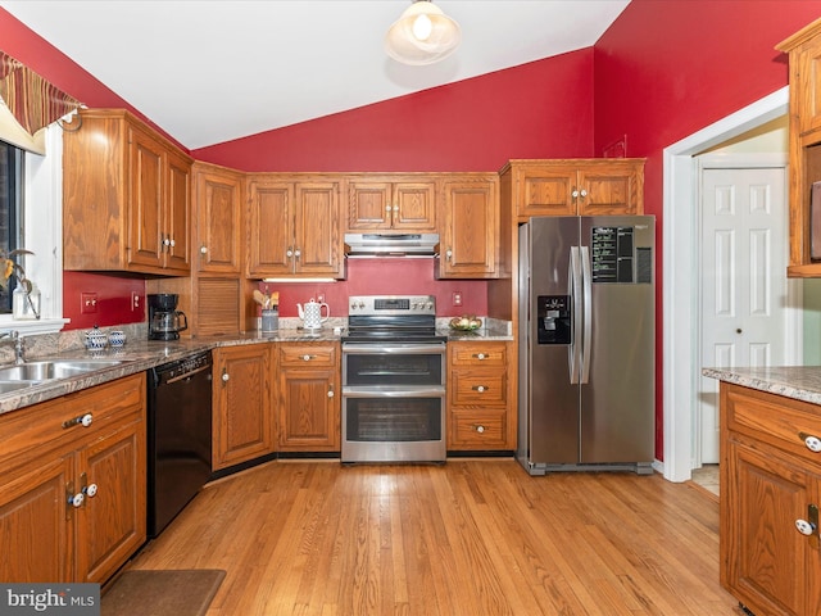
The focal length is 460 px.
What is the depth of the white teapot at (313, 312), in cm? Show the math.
Edges: (297, 314), (330, 314)
Physical size ≈ 27.4 cm
Size in the image = 330 − 297 = 33 px
Distance = focal length × physical size / size in the image = 460 × 27.4 / 33 = 381.9 cm
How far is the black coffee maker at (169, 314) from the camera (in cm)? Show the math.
Edges: (167, 293), (167, 340)
Physical size ≈ 32.3 cm
Size in the image = 340 − 293 = 47 px
Distance = focal length × physical size / size in the image = 460 × 32.3 / 47 = 316.1 cm
